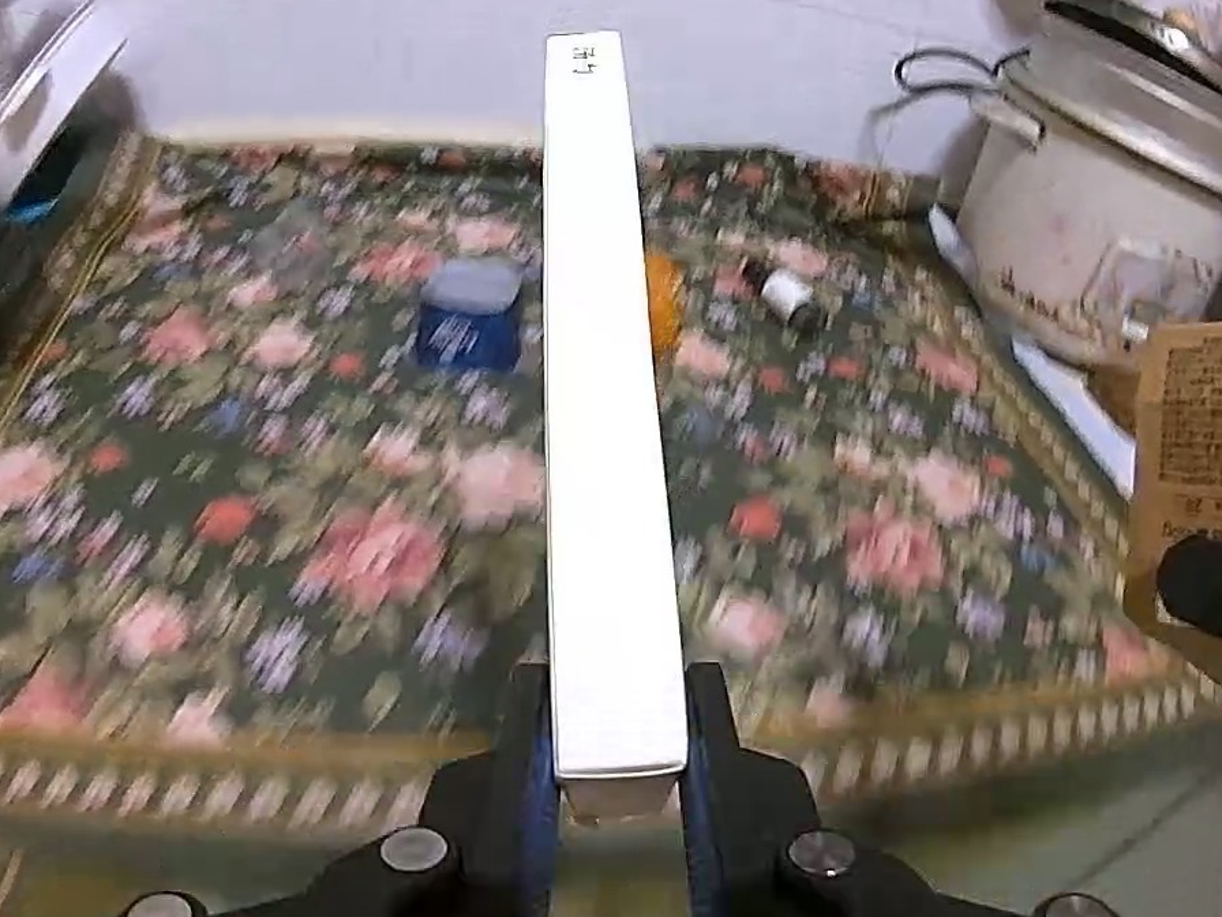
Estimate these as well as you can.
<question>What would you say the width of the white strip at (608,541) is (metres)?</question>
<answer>Approx. 0.016 metres</answer>
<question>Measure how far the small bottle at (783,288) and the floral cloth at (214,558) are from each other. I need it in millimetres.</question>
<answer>Approx. 413 millimetres</answer>
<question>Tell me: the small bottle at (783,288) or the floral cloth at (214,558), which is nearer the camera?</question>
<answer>The floral cloth</answer>
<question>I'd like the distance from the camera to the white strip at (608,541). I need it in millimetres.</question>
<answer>Approx. 114 millimetres</answer>
